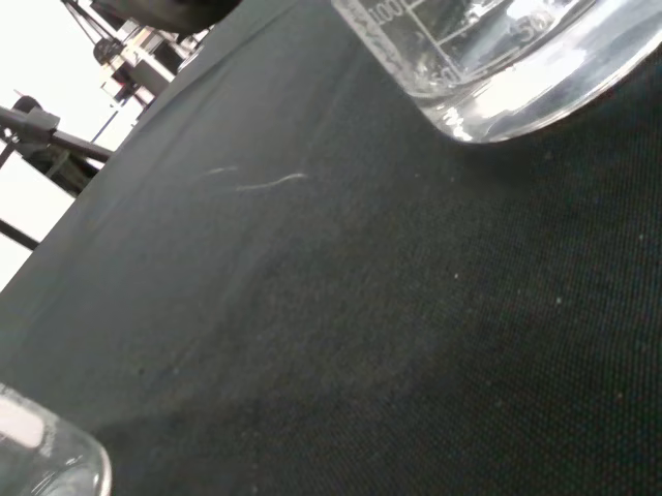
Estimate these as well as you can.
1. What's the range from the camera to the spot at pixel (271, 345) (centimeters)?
It's roughly 15 cm from the lens.
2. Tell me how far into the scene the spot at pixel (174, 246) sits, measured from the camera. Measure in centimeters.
It's about 27 cm away.
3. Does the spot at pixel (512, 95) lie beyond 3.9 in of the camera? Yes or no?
Yes.
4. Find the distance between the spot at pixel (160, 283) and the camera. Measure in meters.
About 0.25 m from the camera.
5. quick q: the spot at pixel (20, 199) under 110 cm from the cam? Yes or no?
No.
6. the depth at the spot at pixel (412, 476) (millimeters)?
Around 95 mm.
